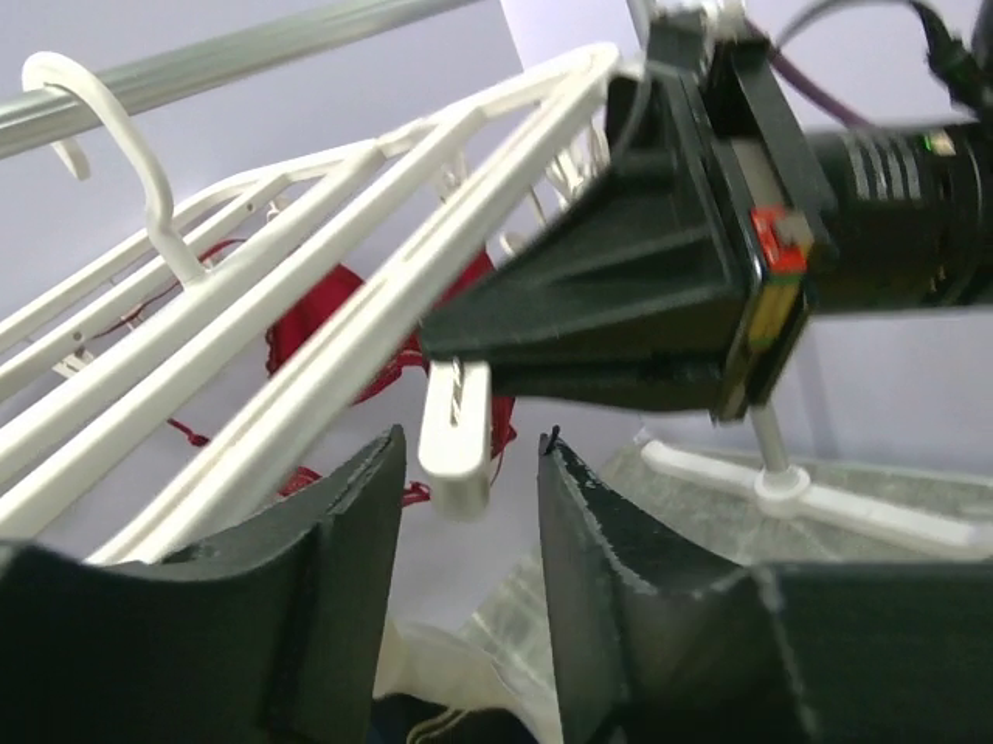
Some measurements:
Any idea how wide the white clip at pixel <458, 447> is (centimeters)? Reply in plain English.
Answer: The estimated width of the white clip at pixel <458, 447> is 1.7 centimeters.
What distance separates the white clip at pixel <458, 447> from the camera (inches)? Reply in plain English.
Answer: The camera sees the white clip at pixel <458, 447> at a depth of 5.4 inches.
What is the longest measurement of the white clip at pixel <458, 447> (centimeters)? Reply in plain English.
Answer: The longest measurement of the white clip at pixel <458, 447> is around 3.9 centimeters.
